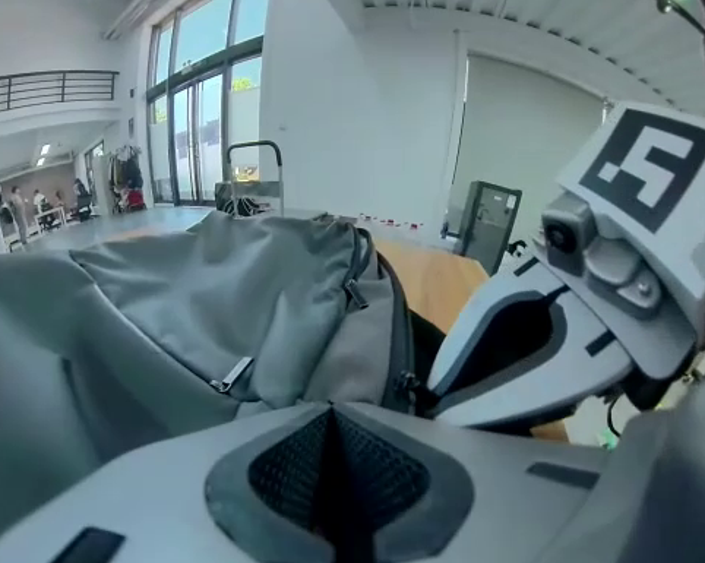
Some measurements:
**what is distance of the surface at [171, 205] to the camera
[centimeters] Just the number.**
365.0

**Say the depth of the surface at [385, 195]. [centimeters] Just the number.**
241.2

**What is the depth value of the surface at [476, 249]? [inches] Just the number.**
75.5

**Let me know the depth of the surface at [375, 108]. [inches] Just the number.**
80.8

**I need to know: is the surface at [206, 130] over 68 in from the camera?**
yes

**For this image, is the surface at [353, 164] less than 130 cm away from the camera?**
no

